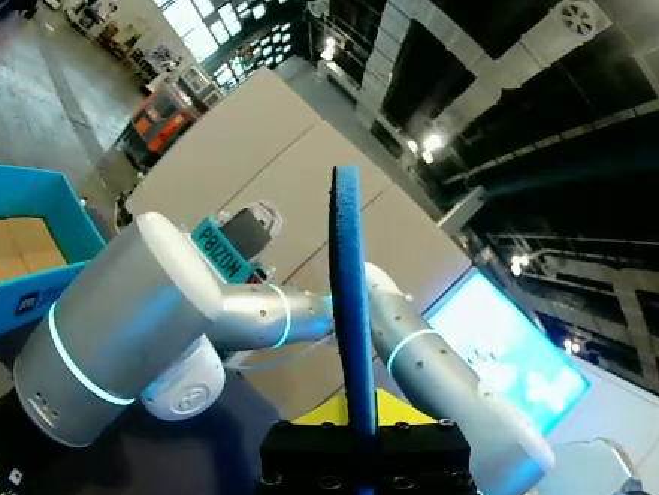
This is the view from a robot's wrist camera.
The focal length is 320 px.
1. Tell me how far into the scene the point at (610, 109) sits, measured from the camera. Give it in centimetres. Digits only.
296
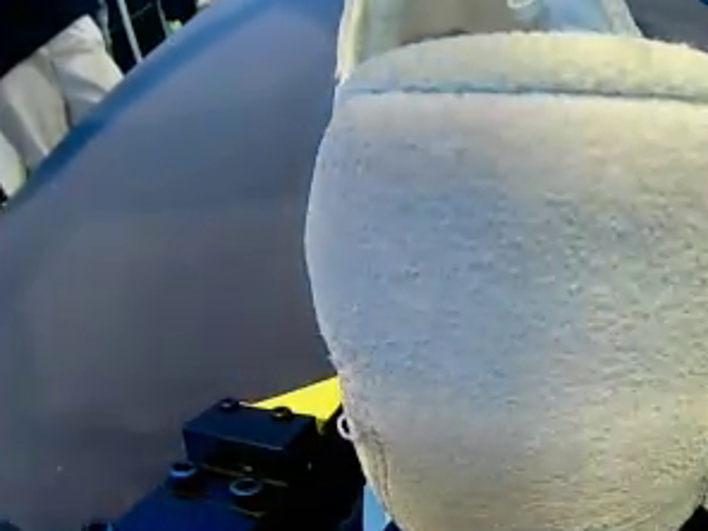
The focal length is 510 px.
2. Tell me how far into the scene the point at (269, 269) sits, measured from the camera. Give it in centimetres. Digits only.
22
